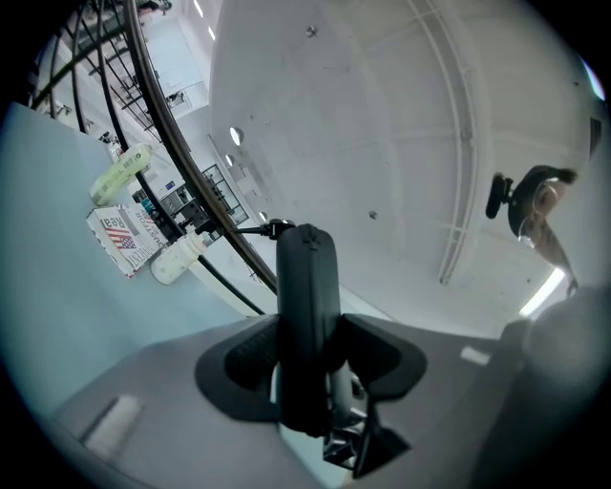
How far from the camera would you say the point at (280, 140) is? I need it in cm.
The point at (280, 140) sits 364.3cm from the camera.
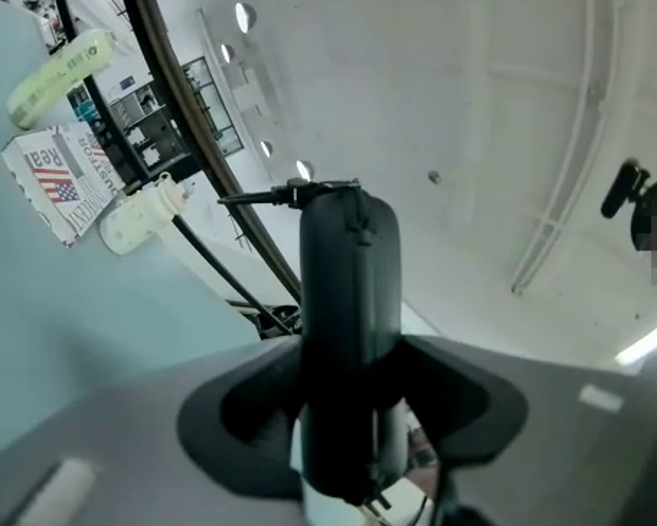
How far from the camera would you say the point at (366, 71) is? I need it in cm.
The point at (366, 71) sits 257.8cm from the camera.
